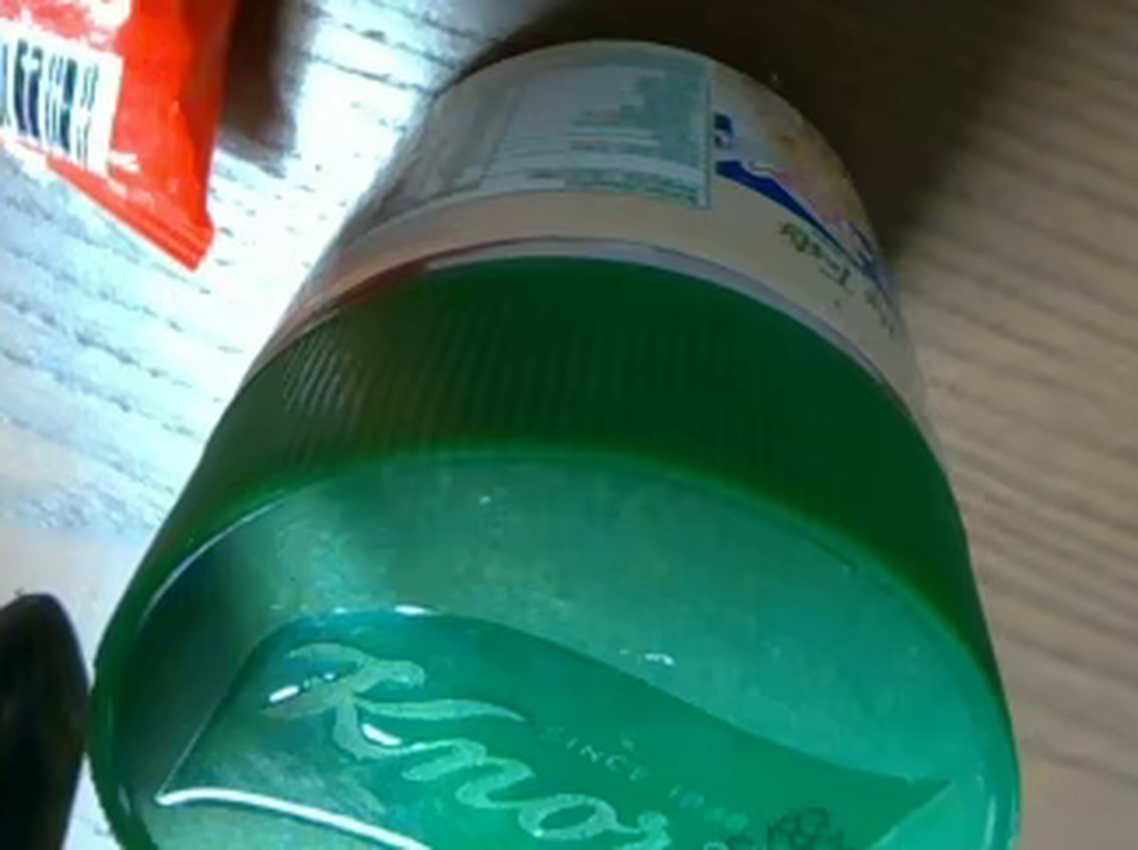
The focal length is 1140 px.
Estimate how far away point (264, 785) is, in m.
0.080
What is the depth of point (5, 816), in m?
0.081
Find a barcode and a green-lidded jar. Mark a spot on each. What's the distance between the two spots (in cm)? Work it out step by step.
Barcode: at (1, 71), depth ~ 11.7 cm
Green-lidded jar: at (544, 645), depth ~ 7.3 cm
Difference in the image plane ~ 7.4 cm
Depth difference = 11.7 - 7.3 = 4.4 cm
Straight-line distance = sqrt(difference in the image plane**2 + depth difference**2) = sqrt(7.4**2 + 4.4**2) = 8.6 cm
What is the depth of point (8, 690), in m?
0.079
